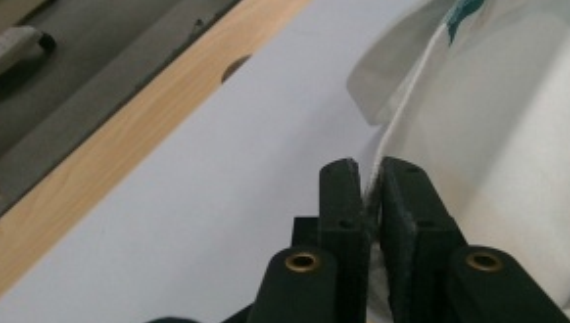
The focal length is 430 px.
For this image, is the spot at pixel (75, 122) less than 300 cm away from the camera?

yes

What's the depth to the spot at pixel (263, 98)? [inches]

The spot at pixel (263, 98) sits about 13.3 in away.

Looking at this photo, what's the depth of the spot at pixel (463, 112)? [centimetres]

Estimated at 17.2 cm.

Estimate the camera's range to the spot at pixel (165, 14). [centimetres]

Roughly 155.8 cm from the viewpoint.

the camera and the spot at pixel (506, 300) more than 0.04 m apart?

yes

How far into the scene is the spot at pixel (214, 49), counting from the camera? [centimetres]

It's 42.2 cm away.

